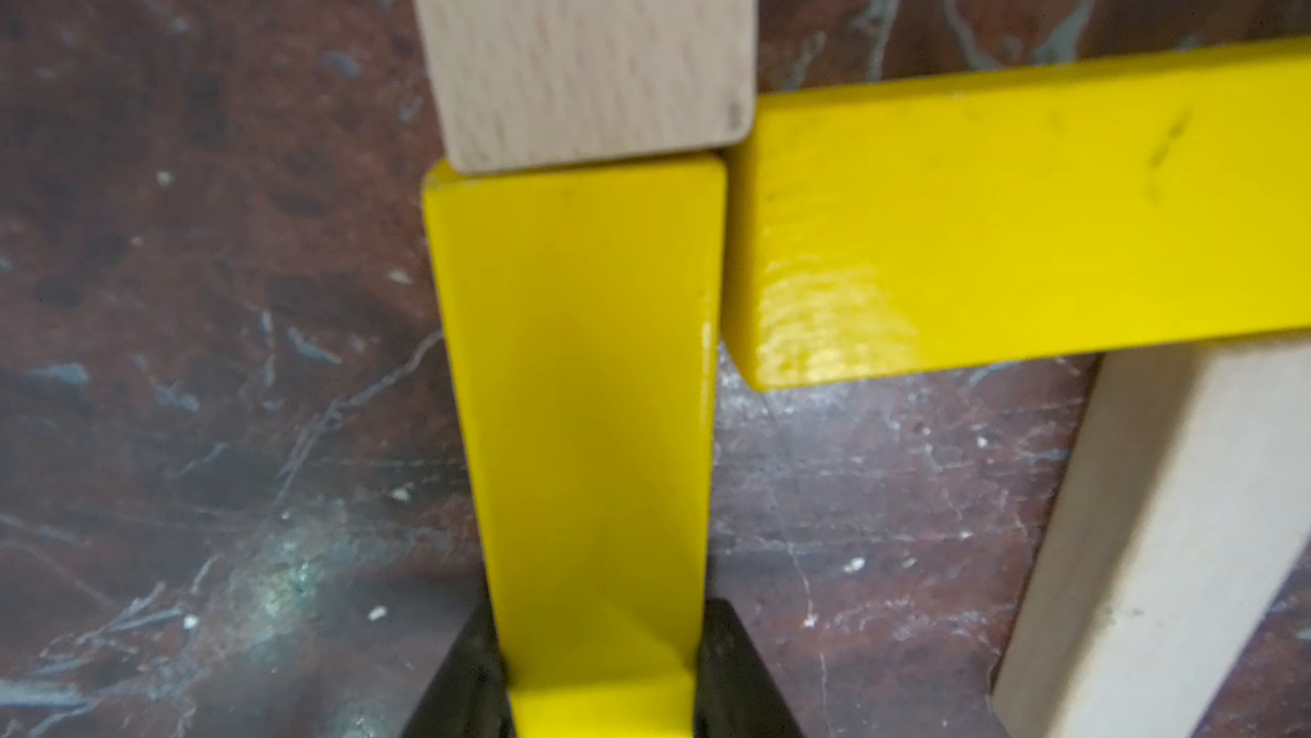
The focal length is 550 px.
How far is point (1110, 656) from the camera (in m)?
0.092
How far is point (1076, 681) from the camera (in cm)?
9.5
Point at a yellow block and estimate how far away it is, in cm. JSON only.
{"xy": [578, 258], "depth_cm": 5.5}
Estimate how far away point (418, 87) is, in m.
0.061
